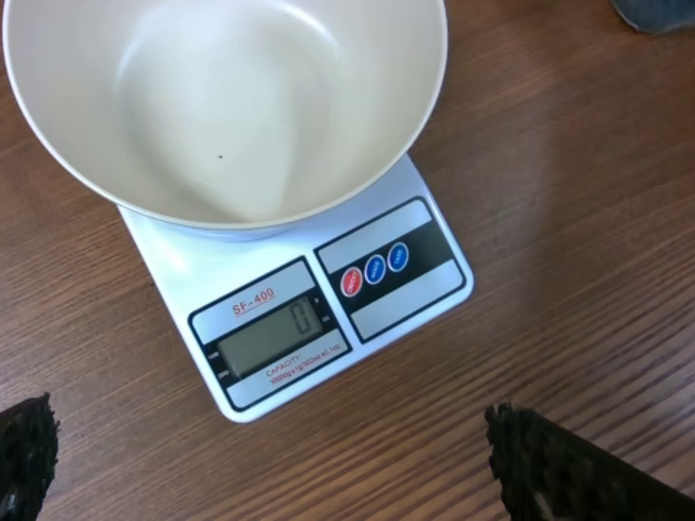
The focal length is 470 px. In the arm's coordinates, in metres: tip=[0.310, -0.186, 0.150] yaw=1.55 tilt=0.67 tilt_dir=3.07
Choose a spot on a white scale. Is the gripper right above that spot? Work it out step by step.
White scale: pixel (291, 301)
Spot straight below the gripper: (271, 388)
Gap right in the image ≈ 0.010 m
Gap up in the image ≈ 0.043 m
Image right, in the arm's axes = (cos(yaw), sin(yaw)) = (cos(1.55), sin(1.55)) = (0.021, 1.000)
Image up, in the arm's axes = (-sin(yaw), cos(yaw)) = (-1.000, 0.021)
Move = gap right × image right + gap up × image up = 0.010 × (0.021, 1.000) + 0.043 × (-1.000, 0.021) = (-0.043, 0.011) m
Goal = tip + move = (0.310, -0.186) + (-0.043, 0.011) = (0.267, -0.175) m
Length of the move = √((-0.043)² + 0.011²) = 0.044 m
Lined up (within 0.02 m)? 0.044 ≥ 0.02, so no
